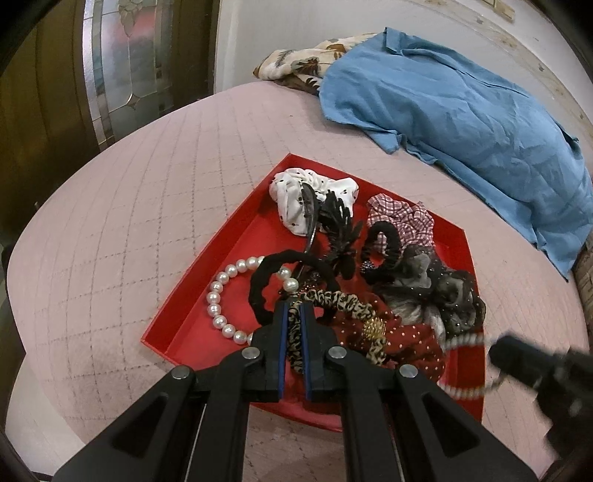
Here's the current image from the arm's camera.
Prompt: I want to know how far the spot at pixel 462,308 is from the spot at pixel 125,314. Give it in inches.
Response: 10.2

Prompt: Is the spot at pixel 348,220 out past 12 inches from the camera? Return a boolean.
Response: false

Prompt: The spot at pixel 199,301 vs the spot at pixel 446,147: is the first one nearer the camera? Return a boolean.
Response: true

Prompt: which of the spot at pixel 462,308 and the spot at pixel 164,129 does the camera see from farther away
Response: spot at pixel 164,129

